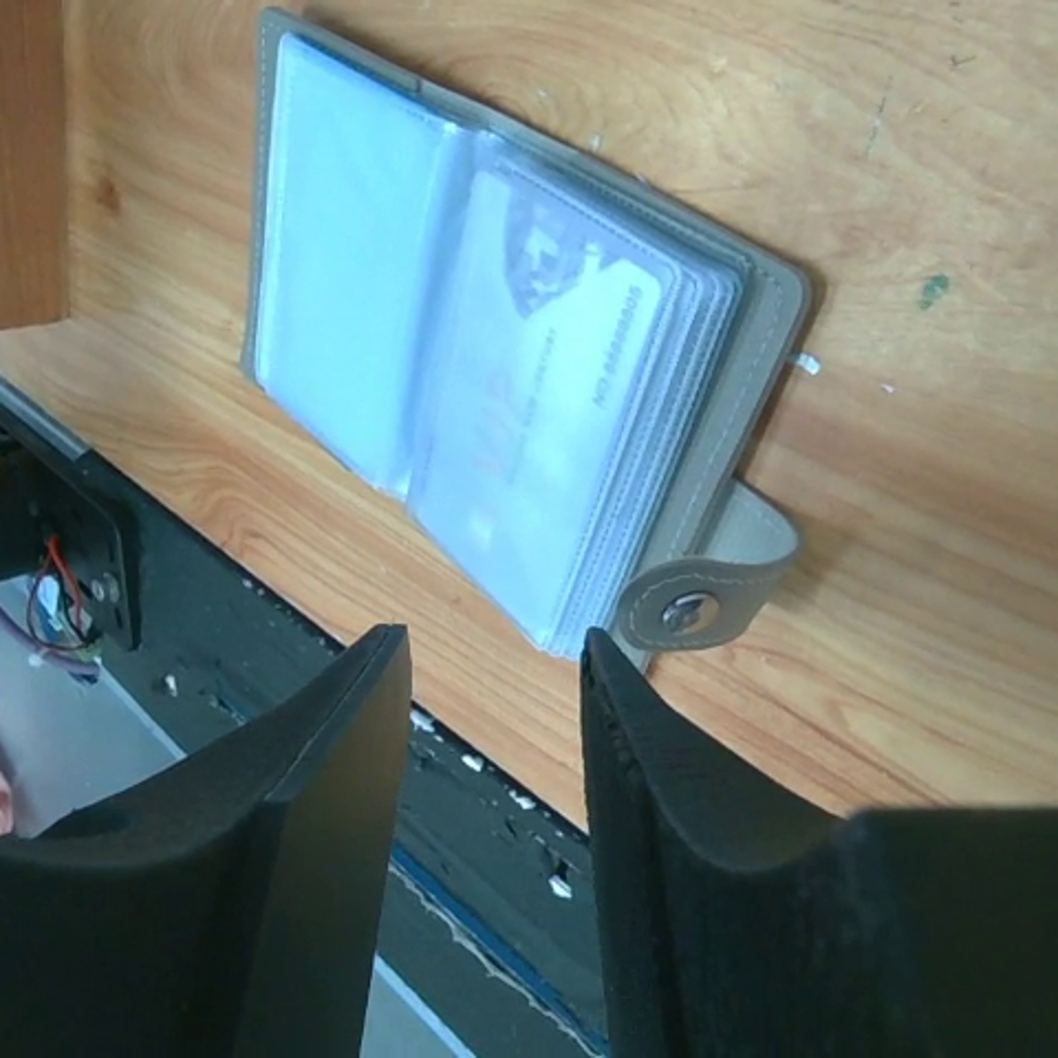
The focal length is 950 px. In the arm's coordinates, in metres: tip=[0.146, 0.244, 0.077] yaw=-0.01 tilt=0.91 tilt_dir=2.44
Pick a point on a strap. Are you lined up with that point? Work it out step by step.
Strap: at (693, 600)
Where the gripper would land if lowered straight down: (643, 579)
Gap right in the image ≈ 0.007 m
Gap up in the image ≈ -0.004 m
Image right, in the arm's axes = (cos(yaw), sin(yaw)) = (cos(-0.01), sin(-0.01)) = (1.000, -0.010)
Image up, in the arm's axes = (-sin(yaw), cos(yaw)) = (0.010, 1.000)
Move = gap right · image right + gap up · image up = 0.007 · (1.000, -0.010) + (-0.004) · (0.010, 1.000) = (0.007, -0.004) m
New position = tip + move = (0.146, 0.244) + (0.007, -0.004) = (0.153, 0.240) m
Distance to move = √(0.007² + (-0.004)²) = 0.008 m
Lined up (within 0.02 m)? 0.008 < 0.02, so yes
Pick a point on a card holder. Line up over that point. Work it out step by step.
Card holder: at (523, 336)
Where the gripper would land if lowered straight down: (643, 579)
Gap right in the image ≈ -0.040 m
Gap up in the image ≈ 0.040 m
Image right, in the arm's axes = (cos(yaw), sin(yaw)) = (cos(-0.01), sin(-0.01)) = (1.000, -0.010)
Image up, in the arm's axes = (-sin(yaw), cos(yaw)) = (0.010, 1.000)
Move = gap right · image right + gap up · image up = -0.040 · (1.000, -0.010) + 0.040 · (0.010, 1.000) = (-0.040, 0.040) m
New position = tip + move = (0.146, 0.244) + (-0.040, 0.040) = (0.106, 0.284) m
Distance to move = √((-0.040)² + 0.040²) = 0.057 m
Already lined up (within 0.02 m)? 0.057 ≥ 0.02, so no
